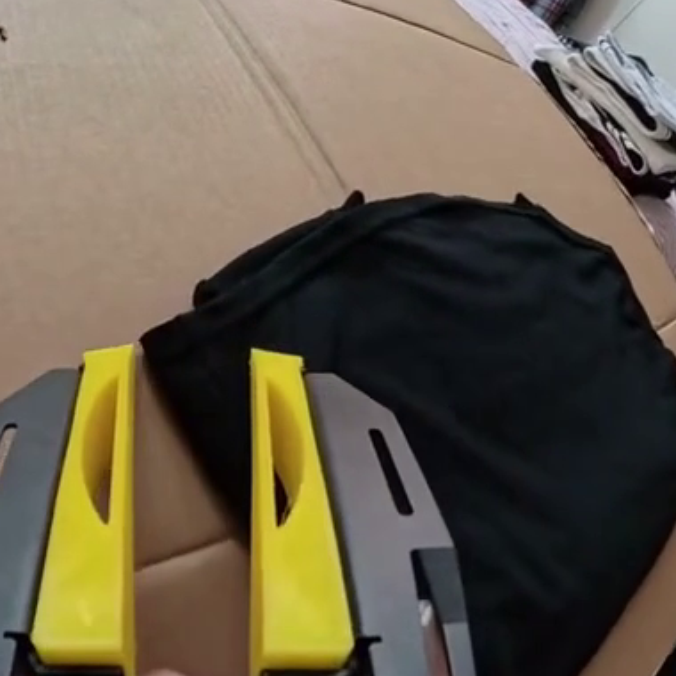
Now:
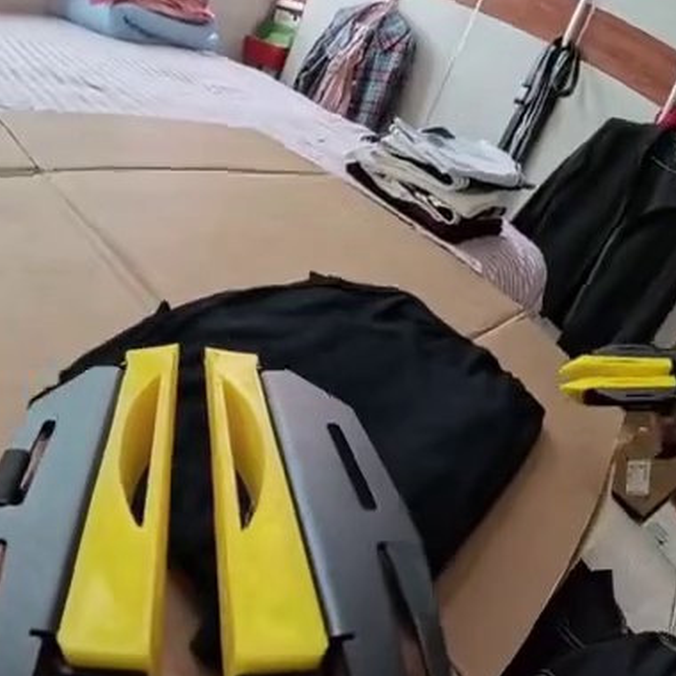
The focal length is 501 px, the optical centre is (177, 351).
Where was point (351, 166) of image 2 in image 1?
[539, 64]
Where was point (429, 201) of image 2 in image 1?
[620, 139]
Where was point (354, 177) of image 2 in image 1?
[541, 77]
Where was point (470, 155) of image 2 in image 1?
[673, 105]
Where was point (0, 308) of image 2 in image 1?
[113, 147]
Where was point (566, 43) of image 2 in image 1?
out of view
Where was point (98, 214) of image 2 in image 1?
[262, 36]
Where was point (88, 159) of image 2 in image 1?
out of view
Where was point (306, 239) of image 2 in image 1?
[504, 141]
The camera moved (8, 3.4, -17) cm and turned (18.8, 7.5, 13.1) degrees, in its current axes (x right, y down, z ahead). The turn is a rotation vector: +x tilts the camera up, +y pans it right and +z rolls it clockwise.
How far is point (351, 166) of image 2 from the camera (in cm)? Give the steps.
Same point in image 1: (539, 64)
Lens distortion: too large to triangulate
Estimated depth ≈ 139.6 cm
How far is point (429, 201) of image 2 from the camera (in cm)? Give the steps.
Same point in image 1: (620, 139)
Lens distortion: too large to triangulate
Estimated depth ≈ 120.8 cm
